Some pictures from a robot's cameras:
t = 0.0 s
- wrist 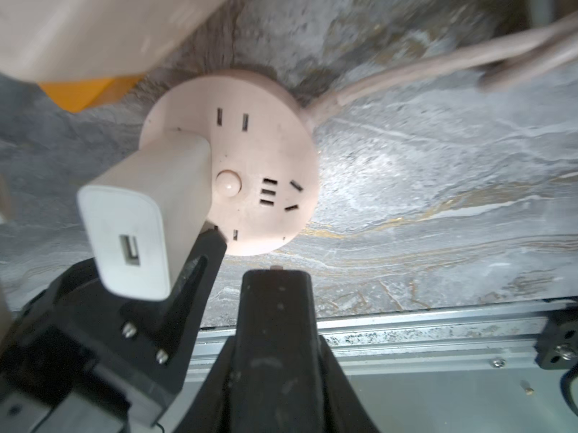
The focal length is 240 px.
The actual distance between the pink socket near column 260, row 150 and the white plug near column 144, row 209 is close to 2.5 inches.
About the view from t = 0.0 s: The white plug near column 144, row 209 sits 2.9 inches from the camera.
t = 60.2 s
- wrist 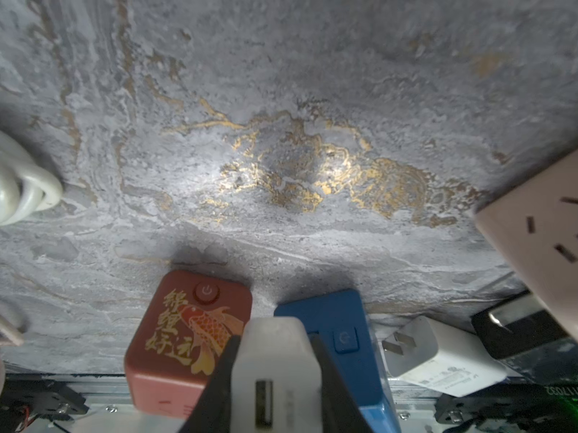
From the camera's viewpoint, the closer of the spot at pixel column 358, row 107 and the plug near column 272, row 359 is the plug near column 272, row 359.
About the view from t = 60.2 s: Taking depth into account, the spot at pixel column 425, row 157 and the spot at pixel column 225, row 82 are 3.5 inches apart.
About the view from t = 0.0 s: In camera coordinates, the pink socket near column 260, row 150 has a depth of 4.8 inches.
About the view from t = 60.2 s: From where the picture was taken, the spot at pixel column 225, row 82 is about 3.6 inches away.
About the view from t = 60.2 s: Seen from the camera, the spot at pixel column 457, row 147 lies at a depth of 4.2 inches.
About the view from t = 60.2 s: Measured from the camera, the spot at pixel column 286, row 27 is 3.3 inches away.
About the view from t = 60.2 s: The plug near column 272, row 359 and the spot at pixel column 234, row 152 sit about 3.1 inches from each other.
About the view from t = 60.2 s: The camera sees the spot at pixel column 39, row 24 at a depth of 3.2 inches.
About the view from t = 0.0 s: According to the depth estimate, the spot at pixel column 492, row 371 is 10.1 inches from the camera.
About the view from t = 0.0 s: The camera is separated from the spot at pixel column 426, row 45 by 4.9 inches.
